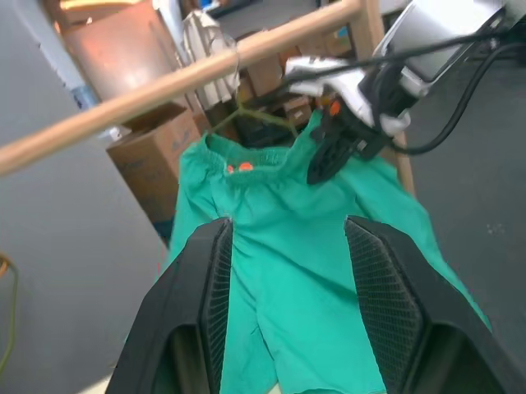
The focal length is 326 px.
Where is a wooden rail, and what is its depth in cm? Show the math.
Location: (173, 82)
Opposite edges: (173, 72), (183, 93)
Size in pixels = √((183 − 173)² + (93 − 72)²) = 23 px
True size ≈ 2.2 cm
Distance from the camera = focal length × true size ÷ size in pixels = 326 × 2.2 ÷ 23 = 31.2 cm
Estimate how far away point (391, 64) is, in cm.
26.8
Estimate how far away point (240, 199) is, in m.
0.410
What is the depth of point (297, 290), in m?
0.357
